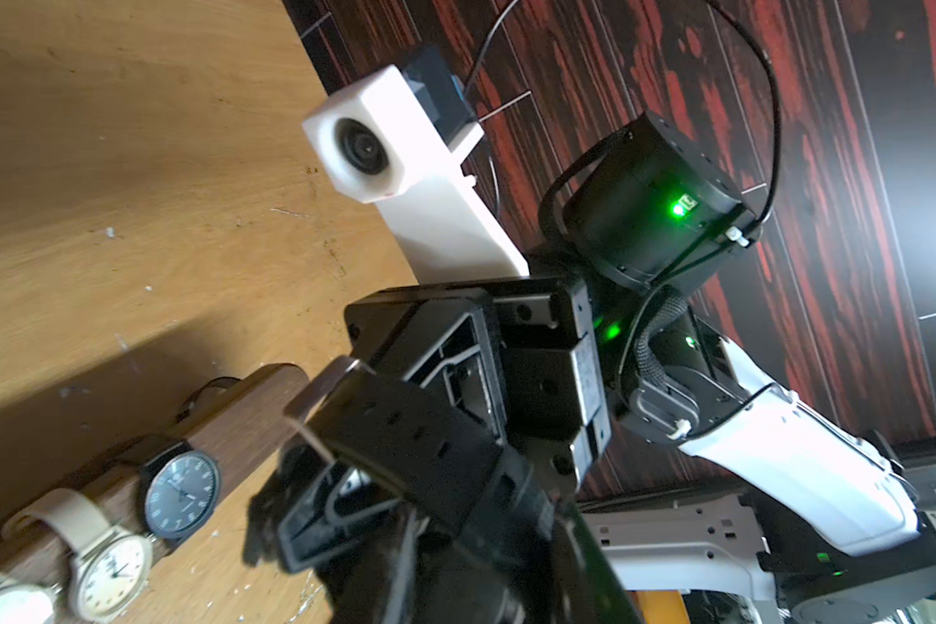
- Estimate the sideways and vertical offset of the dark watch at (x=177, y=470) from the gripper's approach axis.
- left 6.3 inches, down 4.4 inches
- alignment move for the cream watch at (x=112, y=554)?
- left 6.6 inches, down 4.5 inches
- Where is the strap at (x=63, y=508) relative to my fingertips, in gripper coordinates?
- left 7.3 inches, down 3.6 inches, forward 2.8 inches
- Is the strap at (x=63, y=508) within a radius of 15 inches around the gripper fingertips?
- yes
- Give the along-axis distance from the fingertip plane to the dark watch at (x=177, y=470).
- roughly 4.1 inches
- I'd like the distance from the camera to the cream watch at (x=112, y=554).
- roughly 8.0 inches
